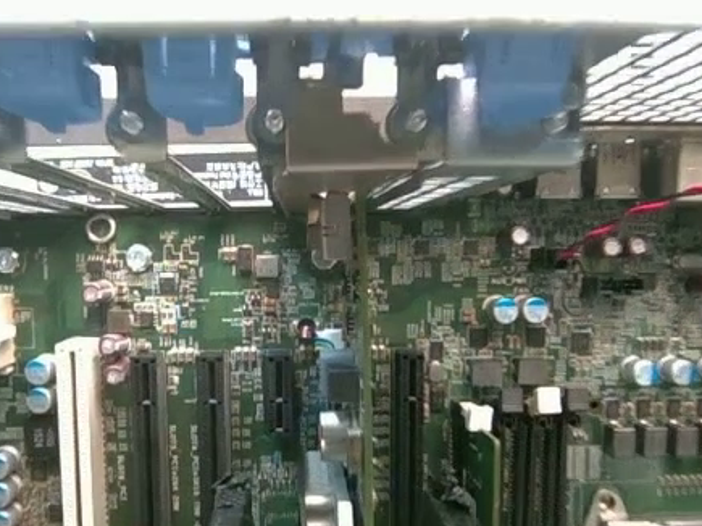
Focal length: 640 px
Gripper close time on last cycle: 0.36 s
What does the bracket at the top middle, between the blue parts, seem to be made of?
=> Bare metal
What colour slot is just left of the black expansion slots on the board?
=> A white slot sits just left of the black ones.
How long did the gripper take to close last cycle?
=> The gripper took 0.36 s to close.
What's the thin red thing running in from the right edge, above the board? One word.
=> Wire
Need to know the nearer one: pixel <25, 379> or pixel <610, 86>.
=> pixel <610, 86>
